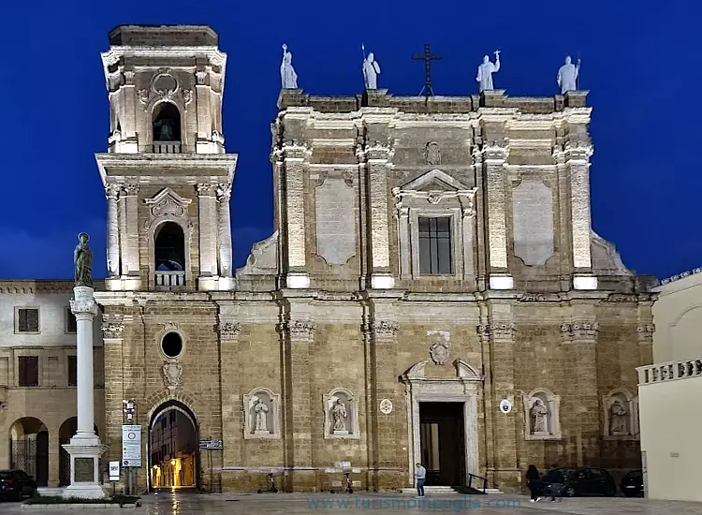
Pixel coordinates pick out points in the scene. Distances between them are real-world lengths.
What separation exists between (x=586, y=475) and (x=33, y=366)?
76.8 ft

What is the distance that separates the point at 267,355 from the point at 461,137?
10.7 metres

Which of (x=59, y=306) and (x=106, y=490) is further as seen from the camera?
(x=59, y=306)

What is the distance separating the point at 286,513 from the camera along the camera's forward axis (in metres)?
32.1

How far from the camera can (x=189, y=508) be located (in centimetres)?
3478

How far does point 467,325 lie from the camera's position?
45.8 meters

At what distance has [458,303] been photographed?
45.7m

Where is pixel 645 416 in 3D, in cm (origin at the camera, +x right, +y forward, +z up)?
(916, 3994, -494)

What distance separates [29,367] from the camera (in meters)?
53.2

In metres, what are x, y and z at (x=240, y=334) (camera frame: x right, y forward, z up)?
(-3.84, 44.47, -2.68)

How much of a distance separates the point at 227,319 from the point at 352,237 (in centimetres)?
543

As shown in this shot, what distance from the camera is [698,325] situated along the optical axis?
4472 cm

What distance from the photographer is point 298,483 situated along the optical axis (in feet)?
142

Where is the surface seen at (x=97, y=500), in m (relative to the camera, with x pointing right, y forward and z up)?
(-7.11, 36.03, -6.82)

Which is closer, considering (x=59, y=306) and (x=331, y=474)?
(x=331, y=474)

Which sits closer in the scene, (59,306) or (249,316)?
(249,316)

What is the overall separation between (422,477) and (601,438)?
807 centimetres

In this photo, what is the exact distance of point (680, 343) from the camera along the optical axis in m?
45.6

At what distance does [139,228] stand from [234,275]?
3775 mm

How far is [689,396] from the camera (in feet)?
121

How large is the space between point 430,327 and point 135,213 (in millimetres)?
11103
